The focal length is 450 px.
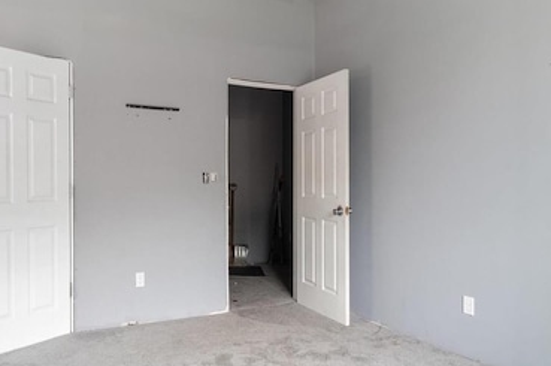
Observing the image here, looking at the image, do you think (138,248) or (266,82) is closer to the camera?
(138,248)

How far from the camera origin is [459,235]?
300cm

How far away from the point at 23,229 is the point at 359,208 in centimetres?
250

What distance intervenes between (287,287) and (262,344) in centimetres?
165

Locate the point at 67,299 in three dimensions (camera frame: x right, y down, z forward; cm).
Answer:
(-148, 83, 301)

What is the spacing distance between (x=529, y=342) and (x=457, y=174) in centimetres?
104

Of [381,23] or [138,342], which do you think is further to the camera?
[381,23]

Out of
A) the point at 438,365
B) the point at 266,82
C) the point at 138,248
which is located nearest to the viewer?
the point at 438,365

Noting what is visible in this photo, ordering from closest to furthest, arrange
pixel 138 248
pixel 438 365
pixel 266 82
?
1. pixel 438 365
2. pixel 138 248
3. pixel 266 82

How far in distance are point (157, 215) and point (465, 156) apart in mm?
2192

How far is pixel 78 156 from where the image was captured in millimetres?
3085

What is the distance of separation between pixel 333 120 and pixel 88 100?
6.10 feet

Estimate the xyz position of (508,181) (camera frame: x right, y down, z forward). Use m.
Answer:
(1.31, 0.00, 2.75)

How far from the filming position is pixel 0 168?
2.65 m

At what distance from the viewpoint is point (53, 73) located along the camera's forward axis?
9.59ft

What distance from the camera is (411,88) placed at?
10.9 ft

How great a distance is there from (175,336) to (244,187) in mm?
3033

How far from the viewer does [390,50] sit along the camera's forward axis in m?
3.47

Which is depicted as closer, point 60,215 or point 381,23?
point 60,215

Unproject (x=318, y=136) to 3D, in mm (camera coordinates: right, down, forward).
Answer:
(336, -379, 3776)

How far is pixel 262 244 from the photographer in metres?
5.99

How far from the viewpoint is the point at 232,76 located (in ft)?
12.4

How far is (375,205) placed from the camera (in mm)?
3576
